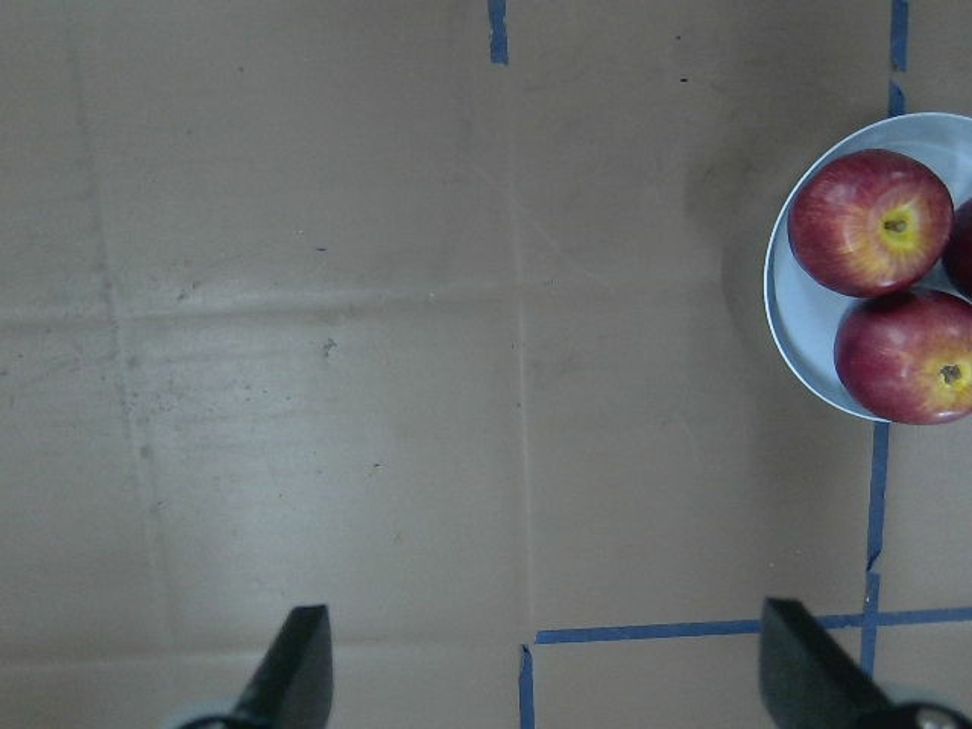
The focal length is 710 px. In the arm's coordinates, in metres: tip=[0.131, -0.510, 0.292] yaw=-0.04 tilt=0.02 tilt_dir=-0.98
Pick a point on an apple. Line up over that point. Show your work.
Apple: at (869, 224)
Spot straight below the gripper: (506, 403)
Error right in the picture ≈ 0.186 m
Error up in the picture ≈ 0.102 m
Picture right, in the arm's axes = (cos(yaw), sin(yaw)) = (cos(-0.04), sin(-0.04)) = (0.999, -0.040)
Picture up, in the arm's axes = (-sin(yaw), cos(yaw)) = (0.040, 0.999)
Move = error right · picture right + error up · picture up = 0.186 · (0.999, -0.040) + 0.102 · (0.040, 0.999) = (0.190, 0.094) m
Target = tip + move = (0.131, -0.510) + (0.190, 0.094) = (0.321, -0.416) m
Distance to move = √(0.190² + 0.094²) = 0.212 m
Lined up before the move (within 0.02 m)? 0.212 ≥ 0.02, so no
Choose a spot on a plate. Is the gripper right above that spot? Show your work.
Plate: at (805, 312)
Spot straight below the gripper: (506, 403)
Error right in the picture ≈ 0.184 m
Error up in the picture ≈ 0.054 m
Picture right, in the arm's axes = (cos(yaw), sin(yaw)) = (cos(-0.04), sin(-0.04)) = (0.999, -0.040)
Picture up, in the arm's axes = (-sin(yaw), cos(yaw)) = (0.040, 0.999)
Move = error right · picture right + error up · picture up = 0.184 · (0.999, -0.040) + 0.054 · (0.040, 0.999) = (0.186, 0.047) m
Target = tip + move = (0.131, -0.510) + (0.186, 0.047) = (0.317, -0.463) m
Distance to move = √(0.186² + 0.047²) = 0.192 m
Lined up (within 0.02 m)? 0.192 ≥ 0.02, so no
